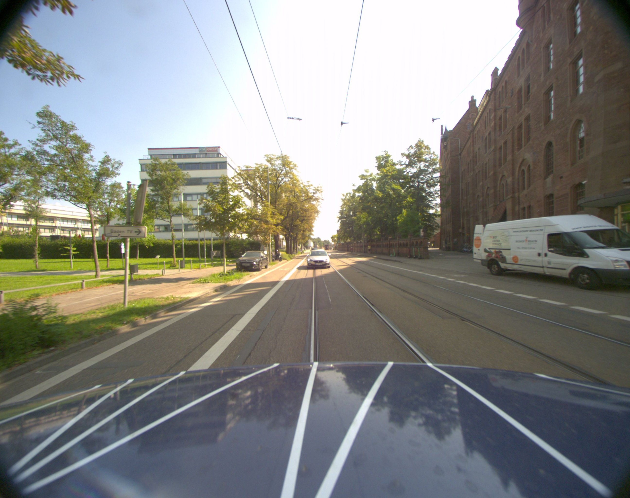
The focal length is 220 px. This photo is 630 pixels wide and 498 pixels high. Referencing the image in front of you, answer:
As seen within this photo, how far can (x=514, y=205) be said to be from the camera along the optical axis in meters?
21.6

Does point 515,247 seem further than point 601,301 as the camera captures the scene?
Yes

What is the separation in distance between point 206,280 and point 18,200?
41.7 feet

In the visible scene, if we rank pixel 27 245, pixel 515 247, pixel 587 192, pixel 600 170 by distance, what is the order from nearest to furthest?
pixel 515 247, pixel 600 170, pixel 587 192, pixel 27 245

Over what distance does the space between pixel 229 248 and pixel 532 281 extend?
1509 inches

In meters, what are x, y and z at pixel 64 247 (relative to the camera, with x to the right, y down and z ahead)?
(-43.41, -0.73, 38.13)

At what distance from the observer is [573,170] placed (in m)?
13.6

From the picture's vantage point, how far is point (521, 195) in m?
20.9

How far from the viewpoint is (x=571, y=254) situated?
7.12 metres

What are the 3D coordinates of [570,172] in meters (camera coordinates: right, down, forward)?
(15.78, -4.90, 13.74)

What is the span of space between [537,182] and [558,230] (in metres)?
13.9

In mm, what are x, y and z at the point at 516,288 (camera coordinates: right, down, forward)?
(7326, 1354, 8091)

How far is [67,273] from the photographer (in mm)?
16509

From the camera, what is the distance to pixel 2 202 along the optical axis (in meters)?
12.7

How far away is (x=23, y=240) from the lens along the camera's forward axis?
127ft

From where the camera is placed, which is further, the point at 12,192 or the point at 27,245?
the point at 27,245

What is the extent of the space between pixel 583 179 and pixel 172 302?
70.9 ft

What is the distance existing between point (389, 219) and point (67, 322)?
34.7 meters

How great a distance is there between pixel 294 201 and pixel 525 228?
22881mm

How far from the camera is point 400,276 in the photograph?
39.6 feet

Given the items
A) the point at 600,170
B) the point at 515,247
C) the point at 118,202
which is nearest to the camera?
the point at 515,247

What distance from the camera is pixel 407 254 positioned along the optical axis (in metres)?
26.3
